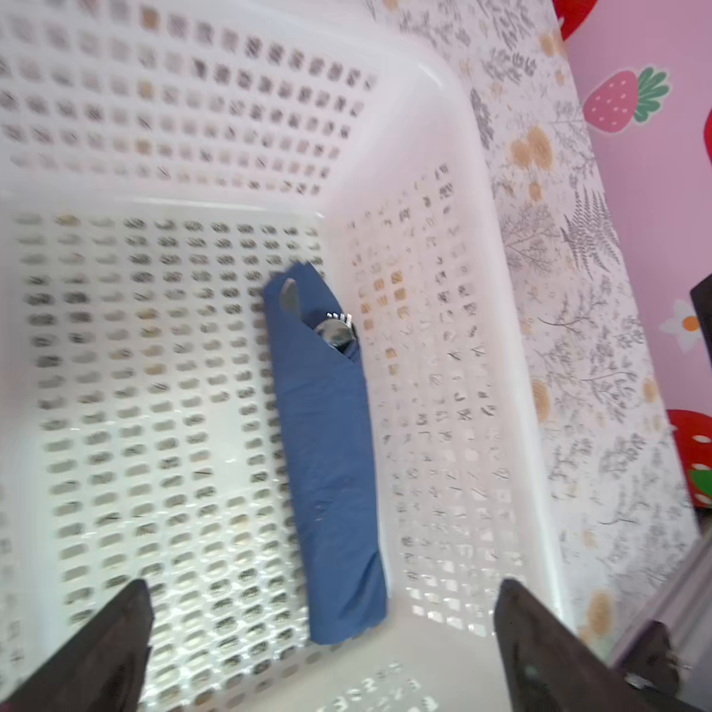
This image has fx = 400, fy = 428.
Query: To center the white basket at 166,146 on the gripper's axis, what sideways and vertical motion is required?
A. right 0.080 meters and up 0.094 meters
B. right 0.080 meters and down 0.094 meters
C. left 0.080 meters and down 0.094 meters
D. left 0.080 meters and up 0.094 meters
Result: D
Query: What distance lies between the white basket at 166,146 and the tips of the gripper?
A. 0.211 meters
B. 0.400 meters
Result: A
